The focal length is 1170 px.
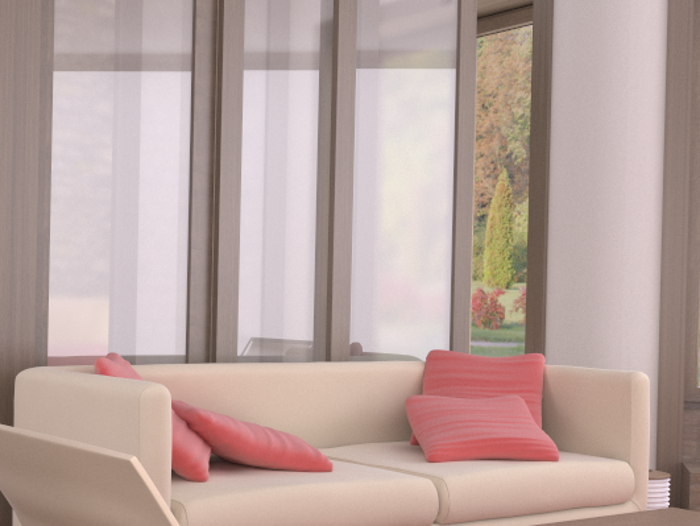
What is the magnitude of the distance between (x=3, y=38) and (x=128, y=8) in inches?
23.6

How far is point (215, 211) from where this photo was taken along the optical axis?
4574 millimetres

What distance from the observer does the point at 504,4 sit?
23.1 ft

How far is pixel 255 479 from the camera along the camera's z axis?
139 inches

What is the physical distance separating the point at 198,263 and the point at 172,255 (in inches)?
4.6

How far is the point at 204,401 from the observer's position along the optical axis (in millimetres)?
4145

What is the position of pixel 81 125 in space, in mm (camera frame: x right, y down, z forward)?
(-984, -503, 4233)

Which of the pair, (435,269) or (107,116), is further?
(435,269)

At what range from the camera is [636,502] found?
443 centimetres

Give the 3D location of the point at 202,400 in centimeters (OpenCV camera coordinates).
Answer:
(-53, 49, 414)

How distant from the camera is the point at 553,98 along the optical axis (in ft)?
21.1

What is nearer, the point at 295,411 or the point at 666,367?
the point at 295,411

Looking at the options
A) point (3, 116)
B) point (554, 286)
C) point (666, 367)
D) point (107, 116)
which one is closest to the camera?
point (3, 116)

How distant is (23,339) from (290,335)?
122 centimetres

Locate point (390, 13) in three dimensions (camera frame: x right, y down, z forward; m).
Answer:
(0.17, -1.06, 5.09)

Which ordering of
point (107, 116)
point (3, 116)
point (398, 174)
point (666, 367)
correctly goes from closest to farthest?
point (3, 116) < point (107, 116) < point (398, 174) < point (666, 367)

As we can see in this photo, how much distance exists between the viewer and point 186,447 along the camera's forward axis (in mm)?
3479

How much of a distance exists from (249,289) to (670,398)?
243cm

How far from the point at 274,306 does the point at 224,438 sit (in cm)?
117

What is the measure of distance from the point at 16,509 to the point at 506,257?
5.31 metres

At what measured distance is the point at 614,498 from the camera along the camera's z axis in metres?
4.33

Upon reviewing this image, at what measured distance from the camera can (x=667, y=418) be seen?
595 centimetres

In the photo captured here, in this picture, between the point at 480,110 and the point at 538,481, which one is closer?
the point at 538,481
